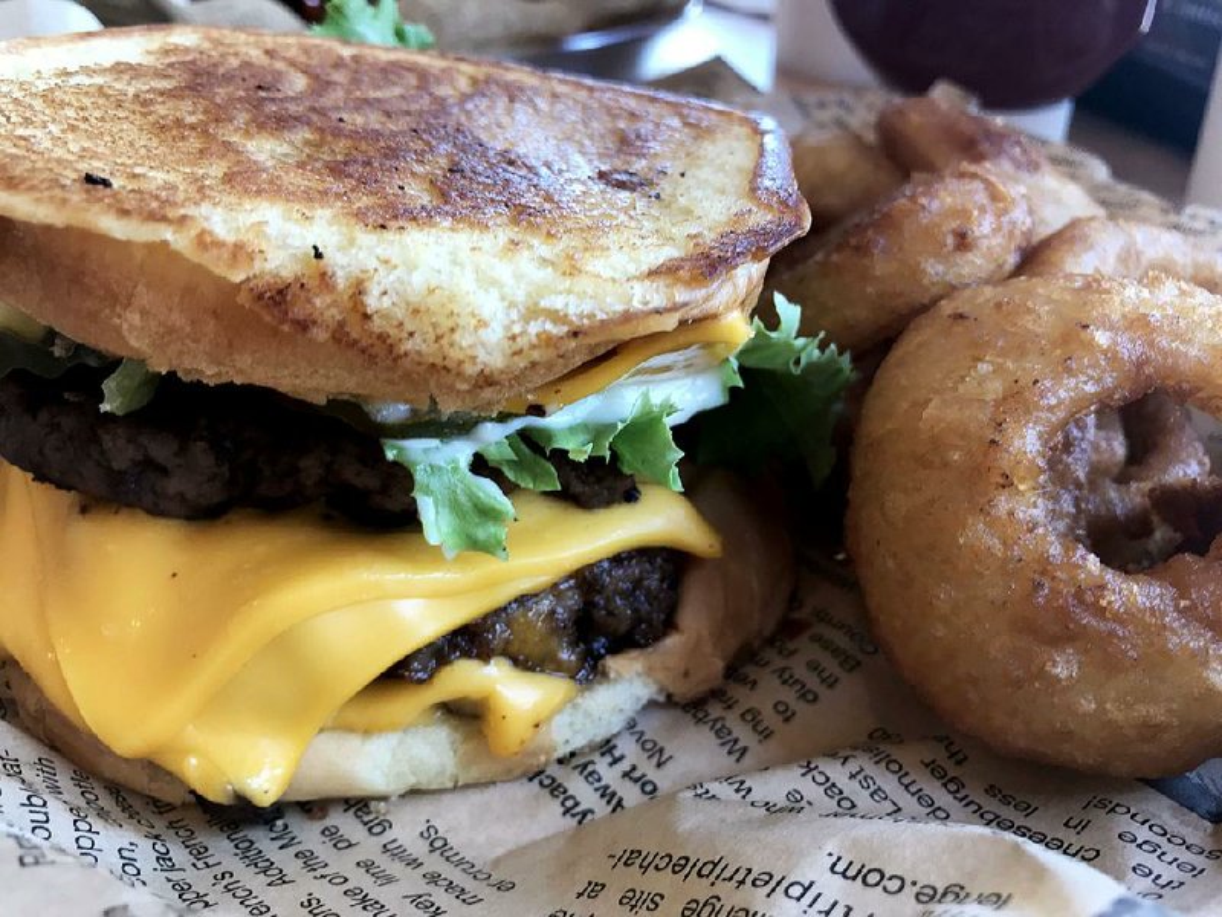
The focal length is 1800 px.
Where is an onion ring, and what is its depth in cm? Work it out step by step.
Location: (909, 257)
Opposite edges: (766, 303), (1022, 199)
Apparent size = √((1022 - 766)² + (303 - 199)²) = 276 px
Physical size ≈ 4.2 cm
Depth = focal length × physical size / apparent size = 1800 × 4.2 / 276 = 27.4 cm
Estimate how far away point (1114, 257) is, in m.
0.272
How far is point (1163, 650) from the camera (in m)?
0.227
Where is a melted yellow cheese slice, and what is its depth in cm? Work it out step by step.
Location: (637, 355)
Opposite edges: (506, 407), (747, 321)
Apparent size = √((747 - 506)² + (407 - 321)²) = 256 px
Physical size ≈ 3.2 cm
Depth = focal length × physical size / apparent size = 1800 × 3.2 / 256 = 22.5 cm
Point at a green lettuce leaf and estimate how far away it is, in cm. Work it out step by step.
Location: (492, 511)
Opposite edges: (419, 505), (669, 434)
Apparent size = √((669 - 419)² + (505 - 434)²) = 260 px
Physical size ≈ 3.3 cm
Depth = focal length × physical size / apparent size = 1800 × 3.3 / 260 = 22.8 cm
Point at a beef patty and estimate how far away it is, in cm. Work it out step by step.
Location: (567, 619)
Opposite edges: (387, 674), (677, 586)
Apparent size = √((677 - 387)² + (674 - 586)²) = 303 px
Physical size ≈ 4.2 cm
Depth = focal length × physical size / apparent size = 1800 × 4.2 / 303 = 25.0 cm
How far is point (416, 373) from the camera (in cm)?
21.1
